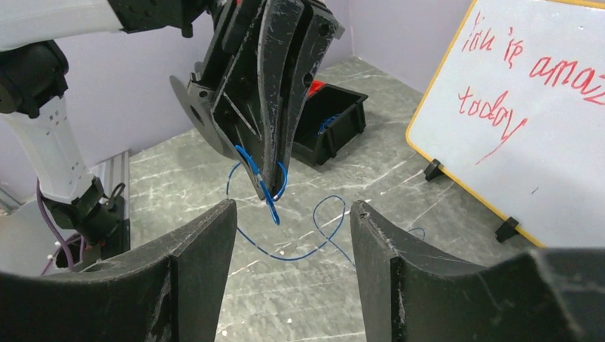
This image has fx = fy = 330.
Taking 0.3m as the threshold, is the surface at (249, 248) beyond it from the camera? yes
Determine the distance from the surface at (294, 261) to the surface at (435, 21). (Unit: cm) ~52.7cm
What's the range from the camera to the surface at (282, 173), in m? 0.208m from the camera.
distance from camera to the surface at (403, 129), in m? The camera is 0.684m from the surface at (403, 129).
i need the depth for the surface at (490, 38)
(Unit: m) Close to 0.485m.
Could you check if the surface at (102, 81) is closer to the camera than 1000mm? yes
